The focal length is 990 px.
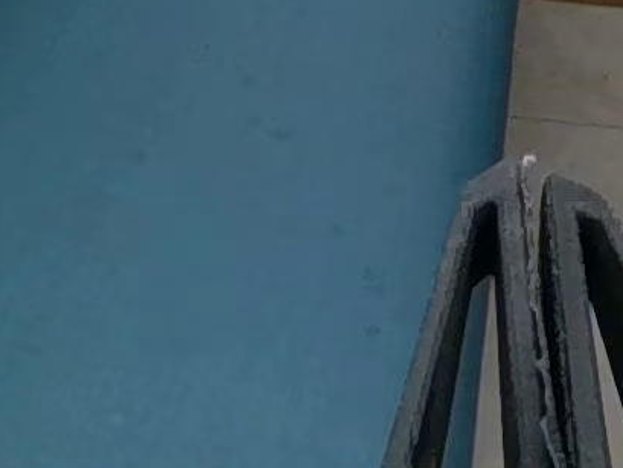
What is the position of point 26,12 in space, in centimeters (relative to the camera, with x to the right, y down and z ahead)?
(-24.1, -19.0, 88.4)

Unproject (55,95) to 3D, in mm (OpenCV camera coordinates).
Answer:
(-198, -109, 807)

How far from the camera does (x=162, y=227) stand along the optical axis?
0.704 meters

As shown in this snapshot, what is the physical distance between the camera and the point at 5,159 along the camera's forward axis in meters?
0.758

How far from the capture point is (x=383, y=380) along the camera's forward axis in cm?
61.2

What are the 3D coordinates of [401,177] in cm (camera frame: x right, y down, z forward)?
(6.8, -4.2, 72.5)

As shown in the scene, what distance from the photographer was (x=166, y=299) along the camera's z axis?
2.167 feet

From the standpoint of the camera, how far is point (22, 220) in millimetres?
716

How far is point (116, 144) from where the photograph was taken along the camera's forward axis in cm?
76.5

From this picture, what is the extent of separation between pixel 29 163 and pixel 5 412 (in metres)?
0.215

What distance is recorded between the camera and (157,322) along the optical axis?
650 millimetres

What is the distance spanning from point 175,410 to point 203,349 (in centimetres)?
4.6

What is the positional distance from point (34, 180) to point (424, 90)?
303 millimetres

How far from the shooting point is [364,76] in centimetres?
80.4

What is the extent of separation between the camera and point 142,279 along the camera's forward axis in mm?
674
